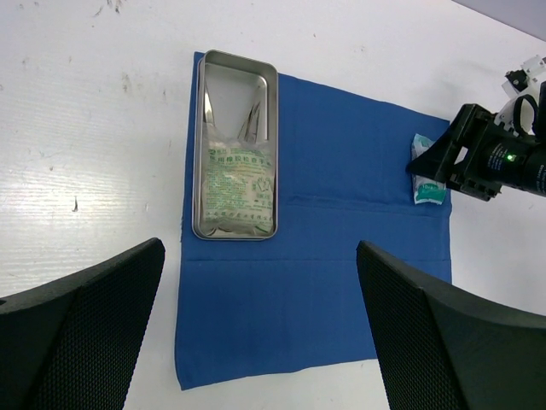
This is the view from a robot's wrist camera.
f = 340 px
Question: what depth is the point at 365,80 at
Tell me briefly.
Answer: Roughly 48.2 centimeters from the viewpoint.

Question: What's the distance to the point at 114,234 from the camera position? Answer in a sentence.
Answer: I'd say 32.5 centimeters.

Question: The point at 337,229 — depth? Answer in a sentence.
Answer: That's 43.5 centimeters.

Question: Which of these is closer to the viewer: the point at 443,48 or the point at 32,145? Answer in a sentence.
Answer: That would be the point at 32,145.

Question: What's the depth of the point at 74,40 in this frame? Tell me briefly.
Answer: Around 32.5 centimeters.

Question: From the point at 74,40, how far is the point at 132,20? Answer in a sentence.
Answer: It's about 6.3 centimeters.

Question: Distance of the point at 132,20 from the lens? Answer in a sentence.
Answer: That's 35.0 centimeters.

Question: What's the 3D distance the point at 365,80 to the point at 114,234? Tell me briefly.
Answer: approx 39.0 centimeters

